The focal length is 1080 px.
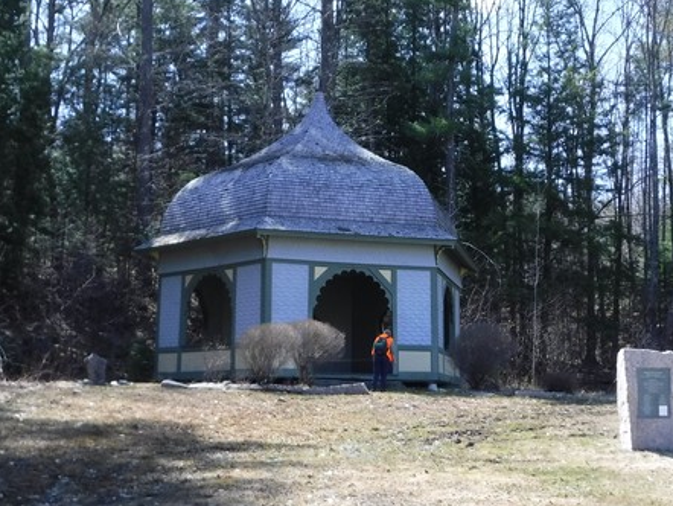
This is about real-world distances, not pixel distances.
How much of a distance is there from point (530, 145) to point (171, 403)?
2561cm

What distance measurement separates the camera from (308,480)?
8.76 metres

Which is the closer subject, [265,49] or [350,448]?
[350,448]

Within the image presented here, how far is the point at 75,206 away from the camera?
29.8m

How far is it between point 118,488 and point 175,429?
12.3ft

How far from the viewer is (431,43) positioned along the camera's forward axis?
37.4 meters

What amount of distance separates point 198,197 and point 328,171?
3.05 metres

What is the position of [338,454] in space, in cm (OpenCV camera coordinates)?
(2, 196, 1048)

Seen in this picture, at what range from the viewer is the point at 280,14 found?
35.7m

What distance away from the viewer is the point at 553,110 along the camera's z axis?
38238 mm

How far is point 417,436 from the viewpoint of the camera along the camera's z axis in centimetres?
1220

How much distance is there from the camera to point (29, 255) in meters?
25.0

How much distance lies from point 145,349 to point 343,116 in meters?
12.7

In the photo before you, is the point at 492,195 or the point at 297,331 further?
the point at 492,195

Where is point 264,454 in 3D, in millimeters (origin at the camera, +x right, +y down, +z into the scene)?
(-690, 1930, 10339)

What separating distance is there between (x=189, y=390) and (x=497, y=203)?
2149cm

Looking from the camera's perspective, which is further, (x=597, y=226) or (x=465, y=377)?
(x=597, y=226)

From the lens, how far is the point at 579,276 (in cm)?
3649

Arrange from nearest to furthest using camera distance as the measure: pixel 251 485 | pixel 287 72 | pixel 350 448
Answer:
pixel 251 485
pixel 350 448
pixel 287 72

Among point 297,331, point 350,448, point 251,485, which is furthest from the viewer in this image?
point 297,331

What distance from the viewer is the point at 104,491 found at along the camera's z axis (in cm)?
839

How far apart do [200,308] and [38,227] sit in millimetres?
5437

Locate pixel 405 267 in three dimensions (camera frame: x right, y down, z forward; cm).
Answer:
(143, 30, 2224)
